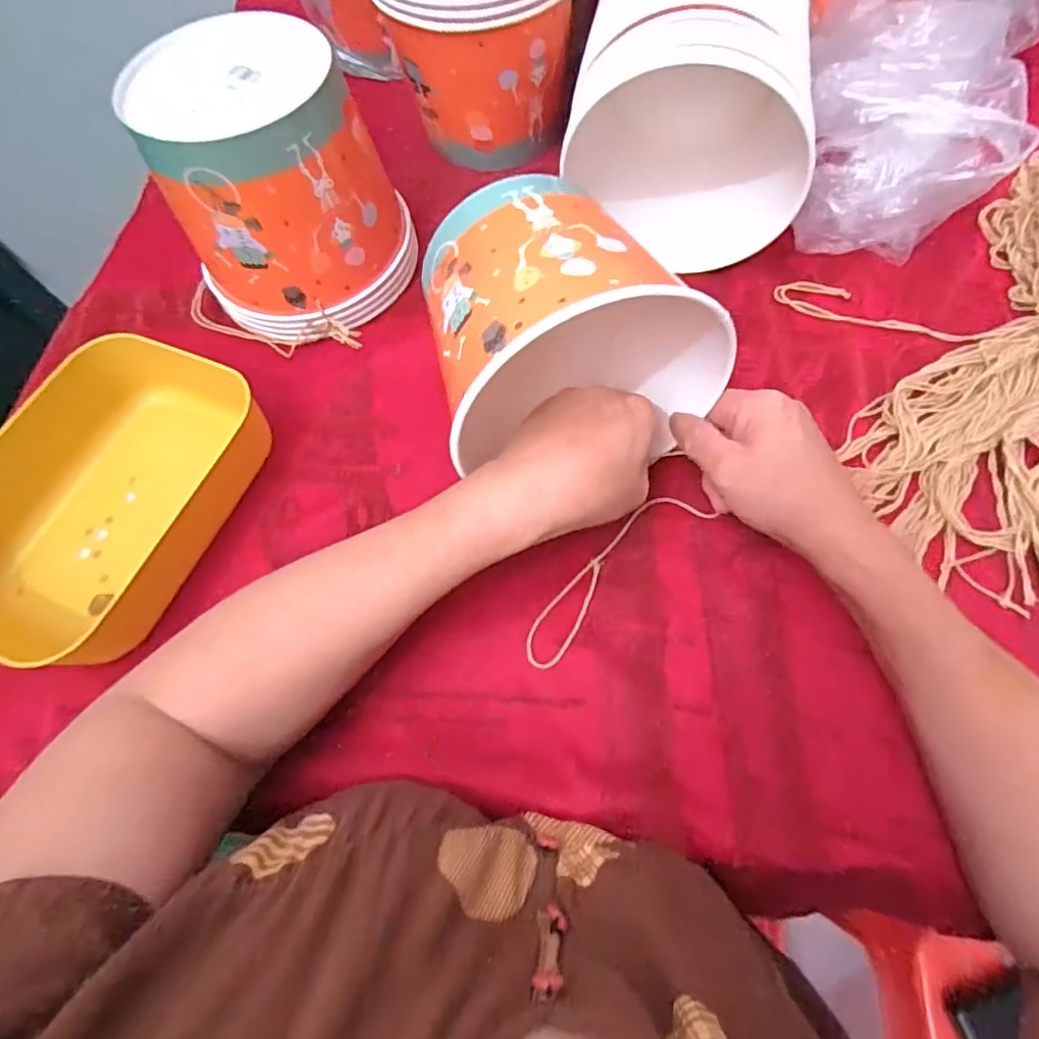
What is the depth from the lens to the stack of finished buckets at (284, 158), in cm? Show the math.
Edges: (194, 21), (357, 328)
True span parallel to the image plane ≈ 24.6 cm
Apparent span = sqrt((357 - 194)^2 + (328 - 21)^2) = 348 px
Focal length ≈ 590 px
Depth = focal length * true span / apparent span = 590 * 24.6 / 348 = 41.7 cm
